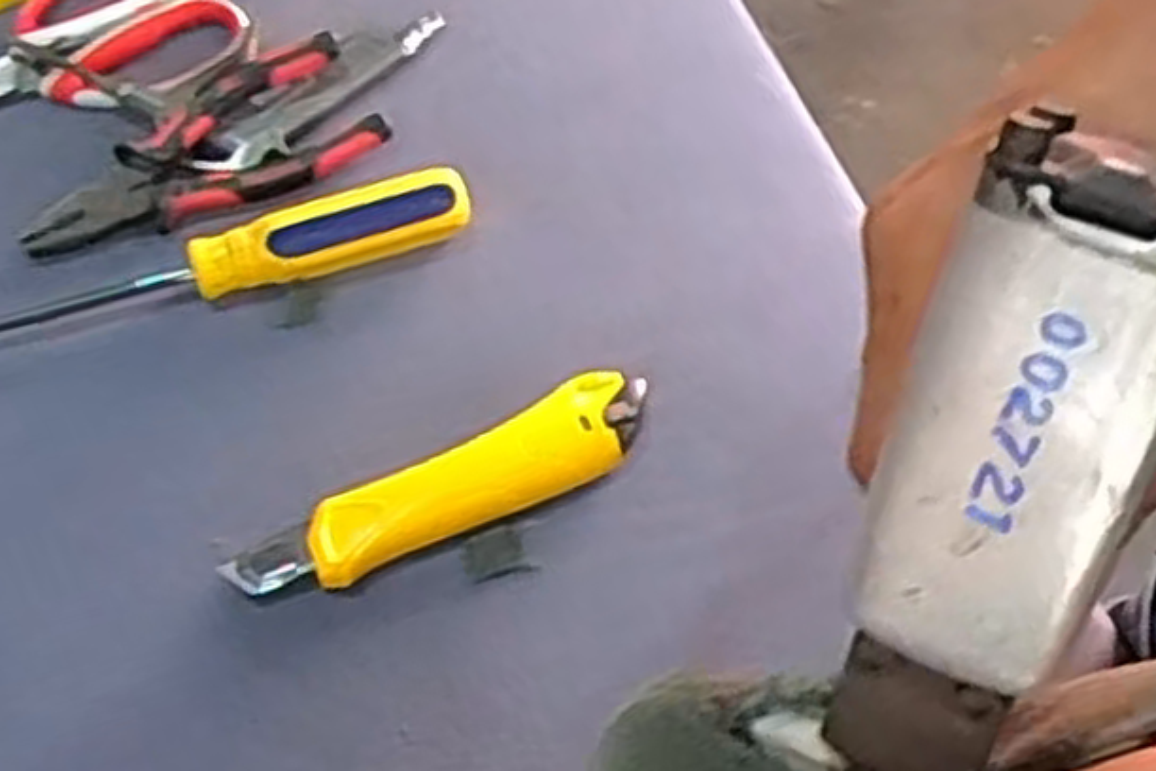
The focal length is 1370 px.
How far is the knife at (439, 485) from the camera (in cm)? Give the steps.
Edge pixels: (243, 594), (649, 393)
Real span parallel to the image plane ≈ 16.4 cm
Apparent span = sqrt((649 - 243)^2 + (594 - 393)^2) = 453 px
Depth = focal length * real span / apparent span = 1370 * 16.4 / 453 = 49.6 cm
